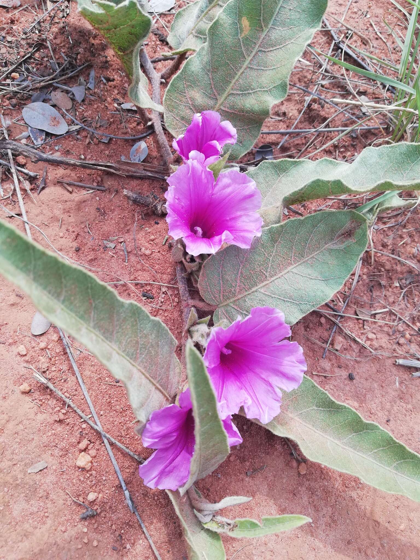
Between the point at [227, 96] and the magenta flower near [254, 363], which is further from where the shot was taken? point at [227, 96]
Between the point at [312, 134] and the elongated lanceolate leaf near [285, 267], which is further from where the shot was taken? point at [312, 134]
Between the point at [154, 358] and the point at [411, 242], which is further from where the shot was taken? point at [411, 242]
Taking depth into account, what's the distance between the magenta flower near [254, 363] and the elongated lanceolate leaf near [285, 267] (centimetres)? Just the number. 6.7
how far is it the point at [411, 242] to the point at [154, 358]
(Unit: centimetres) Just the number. 24.3
